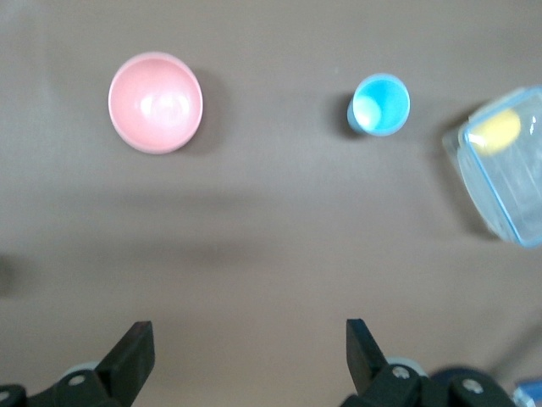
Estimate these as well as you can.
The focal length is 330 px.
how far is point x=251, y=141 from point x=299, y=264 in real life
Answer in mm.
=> Roughly 216 mm.
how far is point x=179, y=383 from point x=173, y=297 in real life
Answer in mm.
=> Roughly 158 mm.
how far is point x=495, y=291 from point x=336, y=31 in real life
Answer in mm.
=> Roughly 499 mm.
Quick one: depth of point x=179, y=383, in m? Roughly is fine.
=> Roughly 0.57 m.
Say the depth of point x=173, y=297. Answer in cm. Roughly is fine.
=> Roughly 55 cm.
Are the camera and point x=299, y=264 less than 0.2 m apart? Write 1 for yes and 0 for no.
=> 0
